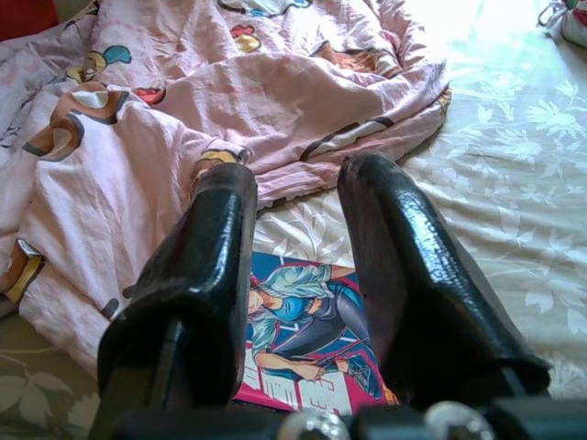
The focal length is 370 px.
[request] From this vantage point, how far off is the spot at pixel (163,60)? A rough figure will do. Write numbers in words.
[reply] sixty-two centimetres
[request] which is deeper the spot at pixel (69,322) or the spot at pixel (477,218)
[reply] the spot at pixel (477,218)
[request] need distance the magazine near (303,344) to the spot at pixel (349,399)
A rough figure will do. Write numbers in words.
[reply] six centimetres
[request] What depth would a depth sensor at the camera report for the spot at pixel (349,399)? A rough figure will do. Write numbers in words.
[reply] thirty-two centimetres
